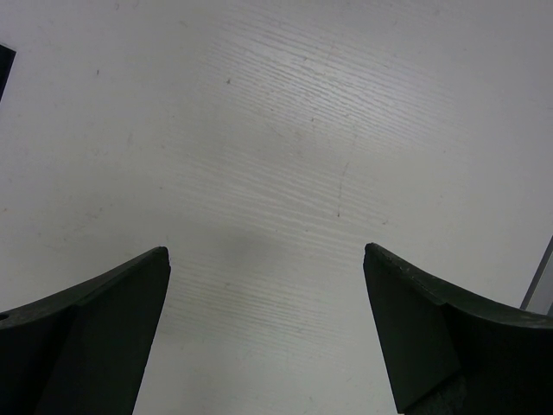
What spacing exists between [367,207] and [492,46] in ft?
0.482

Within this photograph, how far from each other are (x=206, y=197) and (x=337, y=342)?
15.6 centimetres

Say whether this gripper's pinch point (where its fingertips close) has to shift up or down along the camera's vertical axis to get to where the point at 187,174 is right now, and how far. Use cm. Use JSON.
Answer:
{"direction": "up", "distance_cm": 4.5}

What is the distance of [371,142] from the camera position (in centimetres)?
24.9

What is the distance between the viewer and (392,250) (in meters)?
0.265

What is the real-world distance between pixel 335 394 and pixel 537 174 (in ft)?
0.786

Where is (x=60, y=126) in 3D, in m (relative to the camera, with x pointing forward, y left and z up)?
(0.230, 0.149, 0.057)

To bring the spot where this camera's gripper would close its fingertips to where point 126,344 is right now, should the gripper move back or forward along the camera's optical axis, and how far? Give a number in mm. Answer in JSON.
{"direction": "back", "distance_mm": 43}

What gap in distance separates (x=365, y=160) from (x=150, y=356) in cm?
22.2

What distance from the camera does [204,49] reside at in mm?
229

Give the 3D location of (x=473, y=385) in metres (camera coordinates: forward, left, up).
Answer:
(0.067, -0.039, -0.035)

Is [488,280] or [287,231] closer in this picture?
[287,231]

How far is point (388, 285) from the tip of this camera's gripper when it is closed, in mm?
54

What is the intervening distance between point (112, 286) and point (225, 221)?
0.153m

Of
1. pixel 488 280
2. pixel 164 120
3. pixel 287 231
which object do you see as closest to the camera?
pixel 164 120

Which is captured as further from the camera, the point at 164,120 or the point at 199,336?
the point at 199,336

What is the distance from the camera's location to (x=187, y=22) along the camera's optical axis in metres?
0.225

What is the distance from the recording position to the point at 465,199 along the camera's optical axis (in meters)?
0.263

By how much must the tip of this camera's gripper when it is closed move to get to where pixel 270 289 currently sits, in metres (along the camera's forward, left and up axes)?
(0.113, 0.001, -0.042)

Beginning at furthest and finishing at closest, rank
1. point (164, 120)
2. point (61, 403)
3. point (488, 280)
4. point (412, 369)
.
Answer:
point (488, 280)
point (164, 120)
point (412, 369)
point (61, 403)

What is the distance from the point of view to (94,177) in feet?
0.780

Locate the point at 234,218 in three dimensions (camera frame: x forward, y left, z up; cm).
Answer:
(25.1, 3.2, -0.6)

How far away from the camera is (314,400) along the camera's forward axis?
0.927 feet

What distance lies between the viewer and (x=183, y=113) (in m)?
0.235

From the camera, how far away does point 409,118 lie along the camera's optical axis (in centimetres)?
24.9

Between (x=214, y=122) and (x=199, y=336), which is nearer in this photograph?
(x=214, y=122)

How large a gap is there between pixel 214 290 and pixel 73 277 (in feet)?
0.341
